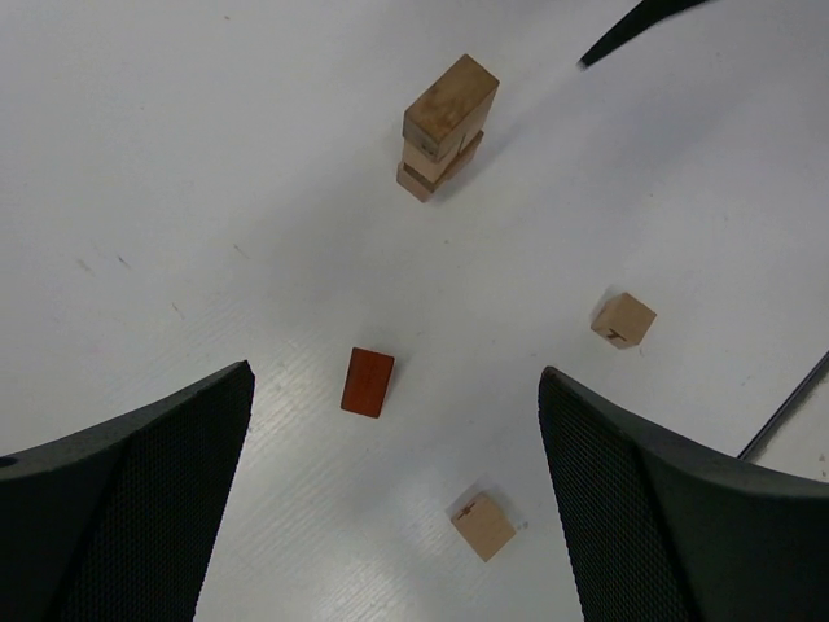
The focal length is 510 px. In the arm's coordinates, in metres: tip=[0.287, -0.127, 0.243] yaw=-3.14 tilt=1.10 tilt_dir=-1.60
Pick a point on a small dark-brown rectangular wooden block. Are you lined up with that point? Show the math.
Small dark-brown rectangular wooden block: pixel (369, 368)
Going straight down, the gripper lands at: (384, 406)
Offset right in the picture ≈ -0.011 m
Offset up in the picture ≈ 0.025 m
Picture right, in the arm's axes = (cos(yaw), sin(yaw)) = (cos(-3.14), sin(-3.14)) = (-1.000, -0.002)
Picture up, in the arm's axes = (-sin(yaw), cos(yaw)) = (0.002, -1.000)
Move = offset right * picture right + offset up * picture up = -0.011 * (-1.000, -0.002) + 0.025 * (0.002, -1.000) = (0.011, -0.025) m
Goal = tip + move = (0.287, -0.127) + (0.011, -0.025) = (0.298, -0.152) m
Length of the move = sqrt(0.011^2 + (-0.025)^2) = 0.027 m
Lined up (within 0.02 m)? 0.027 >= 0.02, so no
